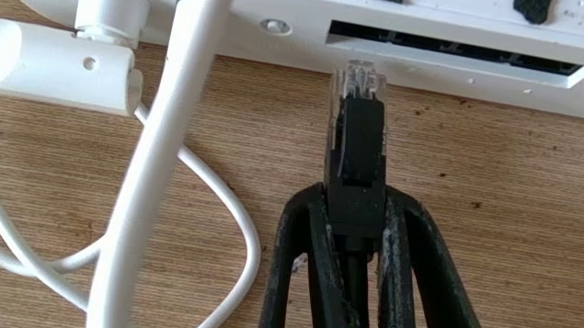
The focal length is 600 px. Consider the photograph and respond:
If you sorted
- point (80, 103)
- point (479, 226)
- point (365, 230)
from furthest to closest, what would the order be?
point (479, 226)
point (80, 103)
point (365, 230)

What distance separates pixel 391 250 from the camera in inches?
4.17

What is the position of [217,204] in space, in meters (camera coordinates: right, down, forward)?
(-0.019, 0.011, 0.153)

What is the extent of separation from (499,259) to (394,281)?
2.59 inches

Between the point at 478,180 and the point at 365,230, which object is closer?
the point at 365,230

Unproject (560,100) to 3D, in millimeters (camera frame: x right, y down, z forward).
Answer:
(69, -16, 153)

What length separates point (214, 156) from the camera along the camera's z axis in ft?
0.511

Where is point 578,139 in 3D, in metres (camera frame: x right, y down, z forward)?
(0.078, -0.007, 0.161)

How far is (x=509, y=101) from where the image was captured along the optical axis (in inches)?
6.22

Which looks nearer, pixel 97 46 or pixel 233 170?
pixel 97 46

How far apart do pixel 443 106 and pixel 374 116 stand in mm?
46

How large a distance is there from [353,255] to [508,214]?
2.47 inches

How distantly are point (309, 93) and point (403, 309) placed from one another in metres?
0.082

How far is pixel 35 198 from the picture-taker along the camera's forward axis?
150mm

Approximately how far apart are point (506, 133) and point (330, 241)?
7.5 centimetres

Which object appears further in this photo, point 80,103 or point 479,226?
point 479,226

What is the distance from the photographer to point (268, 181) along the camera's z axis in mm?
155

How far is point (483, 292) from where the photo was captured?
15.0 centimetres

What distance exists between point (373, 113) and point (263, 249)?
0.161ft

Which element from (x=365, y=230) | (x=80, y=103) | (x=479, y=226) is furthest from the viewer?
(x=479, y=226)

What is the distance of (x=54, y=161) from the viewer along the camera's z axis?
15.3 cm

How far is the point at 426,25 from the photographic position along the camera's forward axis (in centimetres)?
12.9

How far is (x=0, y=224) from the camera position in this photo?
127 millimetres
